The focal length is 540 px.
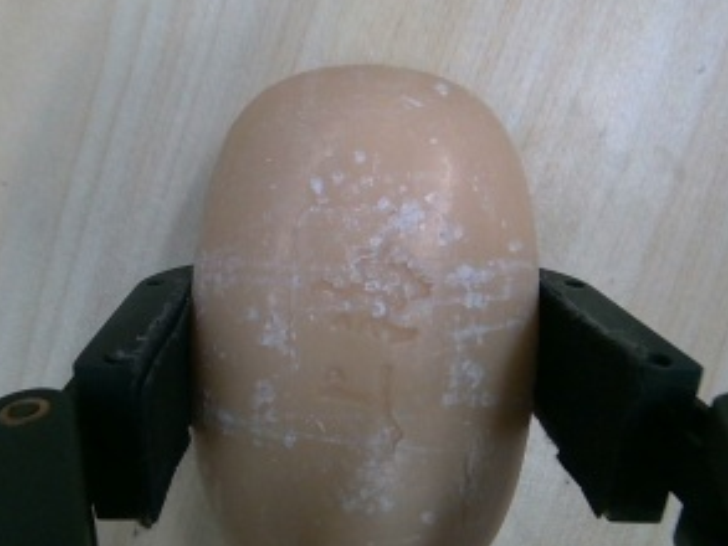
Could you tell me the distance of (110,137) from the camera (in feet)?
0.36

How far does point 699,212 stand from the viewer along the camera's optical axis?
12.0 centimetres

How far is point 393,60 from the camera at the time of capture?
11.4 cm

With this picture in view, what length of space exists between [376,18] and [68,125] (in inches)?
2.73

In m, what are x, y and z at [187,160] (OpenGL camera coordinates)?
(-0.038, 0.024, -0.112)

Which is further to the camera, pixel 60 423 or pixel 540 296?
pixel 540 296

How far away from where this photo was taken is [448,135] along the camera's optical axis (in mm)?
79

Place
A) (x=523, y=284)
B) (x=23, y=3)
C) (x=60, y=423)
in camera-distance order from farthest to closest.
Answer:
(x=23, y=3) → (x=523, y=284) → (x=60, y=423)

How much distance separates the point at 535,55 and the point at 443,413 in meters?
0.08

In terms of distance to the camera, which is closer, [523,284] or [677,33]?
[523,284]

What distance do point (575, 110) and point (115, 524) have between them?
129mm

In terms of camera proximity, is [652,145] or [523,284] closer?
[523,284]

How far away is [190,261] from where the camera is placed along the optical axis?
112 millimetres

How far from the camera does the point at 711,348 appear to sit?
12.1 centimetres

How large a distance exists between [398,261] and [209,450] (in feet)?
0.13

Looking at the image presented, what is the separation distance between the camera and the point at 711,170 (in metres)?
0.12

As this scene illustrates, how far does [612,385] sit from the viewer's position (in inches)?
2.92

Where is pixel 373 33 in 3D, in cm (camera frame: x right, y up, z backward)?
(0.2, 5.0, -11.3)

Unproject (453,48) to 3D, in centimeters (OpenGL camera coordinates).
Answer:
(1.8, 4.7, -11.5)

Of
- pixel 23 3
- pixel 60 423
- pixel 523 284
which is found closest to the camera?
pixel 60 423

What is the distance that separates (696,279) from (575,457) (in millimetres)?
61

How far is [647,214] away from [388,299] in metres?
0.07

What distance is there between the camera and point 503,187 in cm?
8.3
